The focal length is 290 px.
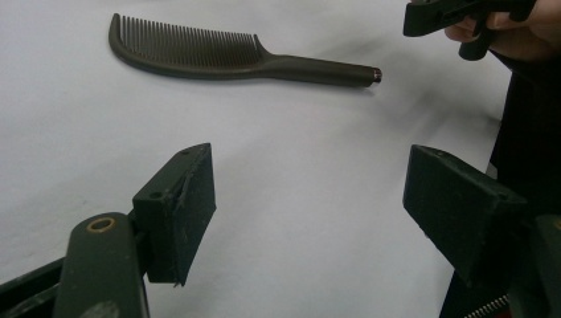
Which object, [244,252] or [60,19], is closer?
[244,252]

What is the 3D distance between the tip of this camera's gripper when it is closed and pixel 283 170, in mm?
81

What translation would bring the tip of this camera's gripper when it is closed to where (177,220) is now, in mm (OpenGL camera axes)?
(-35, -13, 41)

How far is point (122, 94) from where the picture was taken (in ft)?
0.56

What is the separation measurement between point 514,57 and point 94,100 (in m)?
0.35

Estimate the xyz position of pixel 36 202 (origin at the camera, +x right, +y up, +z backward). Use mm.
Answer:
(-109, -19, -127)

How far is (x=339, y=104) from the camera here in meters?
0.25

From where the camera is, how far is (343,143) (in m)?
0.23

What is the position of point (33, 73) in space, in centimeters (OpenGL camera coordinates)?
(-13.4, 4.7, -15.5)

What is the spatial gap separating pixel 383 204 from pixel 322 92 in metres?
0.11

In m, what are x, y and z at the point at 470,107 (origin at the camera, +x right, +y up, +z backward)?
(0.233, 0.063, -0.351)

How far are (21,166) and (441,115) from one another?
35.1 centimetres

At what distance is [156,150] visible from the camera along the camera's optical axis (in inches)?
6.37

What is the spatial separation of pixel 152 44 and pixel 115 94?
51mm

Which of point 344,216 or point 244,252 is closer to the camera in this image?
point 244,252

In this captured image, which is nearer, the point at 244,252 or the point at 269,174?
the point at 244,252

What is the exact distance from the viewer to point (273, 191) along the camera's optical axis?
0.18 m

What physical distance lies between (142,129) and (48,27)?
0.09m

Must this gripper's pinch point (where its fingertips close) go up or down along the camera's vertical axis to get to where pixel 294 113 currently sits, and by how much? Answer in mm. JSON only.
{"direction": "up", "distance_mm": 37}

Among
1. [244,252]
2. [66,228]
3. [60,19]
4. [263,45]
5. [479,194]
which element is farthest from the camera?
[263,45]

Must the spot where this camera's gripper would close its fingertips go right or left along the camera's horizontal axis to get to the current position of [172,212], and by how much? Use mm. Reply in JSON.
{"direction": "left", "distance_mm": 35}

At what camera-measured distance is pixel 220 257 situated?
147 mm

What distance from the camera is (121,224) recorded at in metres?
0.07

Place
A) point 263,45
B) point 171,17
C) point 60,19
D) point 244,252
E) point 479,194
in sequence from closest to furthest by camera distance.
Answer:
point 479,194 → point 244,252 → point 60,19 → point 171,17 → point 263,45

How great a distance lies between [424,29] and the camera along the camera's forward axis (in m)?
0.19

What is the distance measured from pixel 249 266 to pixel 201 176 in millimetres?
81

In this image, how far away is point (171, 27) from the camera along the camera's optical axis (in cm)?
21.3
